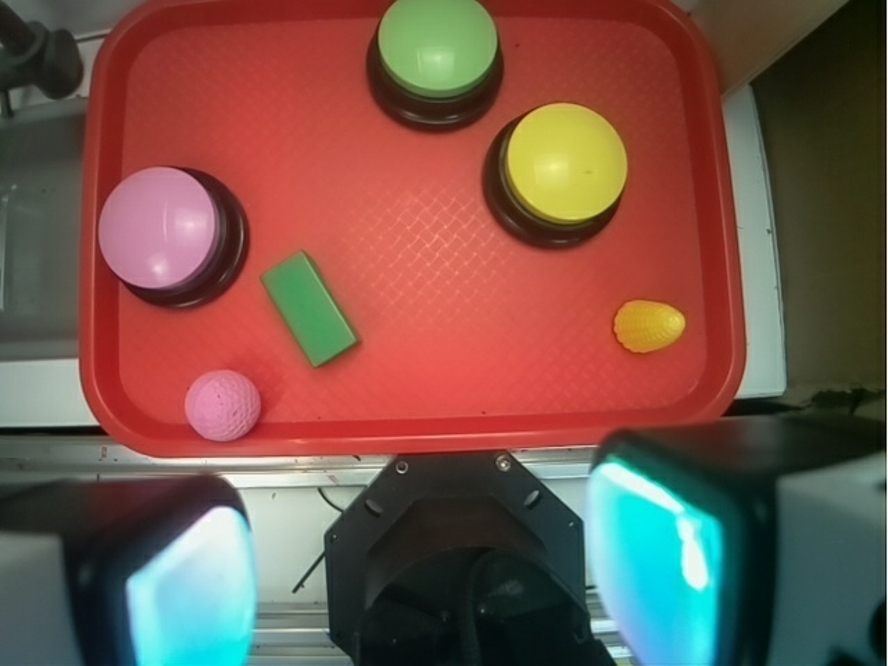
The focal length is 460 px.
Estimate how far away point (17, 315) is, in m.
0.275
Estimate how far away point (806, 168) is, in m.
0.268
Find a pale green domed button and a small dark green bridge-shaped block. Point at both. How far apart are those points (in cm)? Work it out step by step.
Pale green domed button: at (437, 49), depth ~ 24.9 cm
Small dark green bridge-shaped block: at (310, 307), depth ~ 24.7 cm
Gap across the image ~ 16.0 cm
Depth gap = 24.9 - 24.7 = 0.2 cm
Total distance = sqrt(gap across the image**2 + depth gap**2) = sqrt(16.0**2 + 0.2**2) = 16.0 cm
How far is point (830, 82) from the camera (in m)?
0.236
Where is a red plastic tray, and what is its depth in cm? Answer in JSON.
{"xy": [418, 404], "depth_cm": 27.6}
